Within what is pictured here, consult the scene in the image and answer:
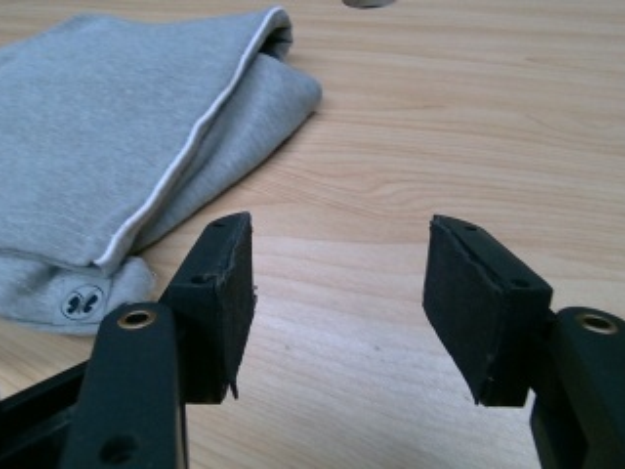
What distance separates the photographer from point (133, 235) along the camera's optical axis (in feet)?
0.58

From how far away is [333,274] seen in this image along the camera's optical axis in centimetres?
17.9

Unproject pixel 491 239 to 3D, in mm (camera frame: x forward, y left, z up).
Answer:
(87, -36, -1)

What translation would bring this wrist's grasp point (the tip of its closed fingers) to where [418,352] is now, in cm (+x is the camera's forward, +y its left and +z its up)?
(4.0, -3.1, -3.6)

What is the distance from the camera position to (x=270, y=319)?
6.63 inches

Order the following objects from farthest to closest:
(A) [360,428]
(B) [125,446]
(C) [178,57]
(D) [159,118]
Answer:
1. (C) [178,57]
2. (D) [159,118]
3. (A) [360,428]
4. (B) [125,446]

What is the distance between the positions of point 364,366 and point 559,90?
0.659 feet

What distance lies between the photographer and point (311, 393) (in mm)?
148

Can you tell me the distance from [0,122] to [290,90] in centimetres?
16.7

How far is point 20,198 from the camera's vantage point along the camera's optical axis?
0.638ft

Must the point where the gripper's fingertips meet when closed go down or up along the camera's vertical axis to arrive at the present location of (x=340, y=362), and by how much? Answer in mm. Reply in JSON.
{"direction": "down", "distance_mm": 40}

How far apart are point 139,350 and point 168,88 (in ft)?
0.66

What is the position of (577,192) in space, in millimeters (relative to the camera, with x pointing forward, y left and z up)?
(193, -120, 19)

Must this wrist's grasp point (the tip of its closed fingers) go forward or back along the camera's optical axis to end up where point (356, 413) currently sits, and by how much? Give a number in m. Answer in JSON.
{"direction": "forward", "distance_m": 0.029}

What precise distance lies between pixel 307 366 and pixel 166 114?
14.8 cm

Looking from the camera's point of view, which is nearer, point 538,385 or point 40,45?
point 538,385

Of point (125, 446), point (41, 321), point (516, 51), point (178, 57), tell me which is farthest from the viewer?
point (516, 51)

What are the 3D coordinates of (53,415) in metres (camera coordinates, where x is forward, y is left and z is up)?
(0.063, 0.039, -0.027)

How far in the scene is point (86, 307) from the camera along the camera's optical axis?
16.5 centimetres

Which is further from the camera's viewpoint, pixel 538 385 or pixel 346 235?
pixel 346 235

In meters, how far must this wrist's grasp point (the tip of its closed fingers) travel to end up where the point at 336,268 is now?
0.07

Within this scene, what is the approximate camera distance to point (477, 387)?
0.08 meters

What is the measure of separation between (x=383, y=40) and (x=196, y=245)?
27.6cm

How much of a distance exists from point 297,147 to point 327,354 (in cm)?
12.5

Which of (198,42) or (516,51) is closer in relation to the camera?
(198,42)

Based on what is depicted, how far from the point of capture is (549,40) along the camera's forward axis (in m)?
0.28

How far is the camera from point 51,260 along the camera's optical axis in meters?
0.17
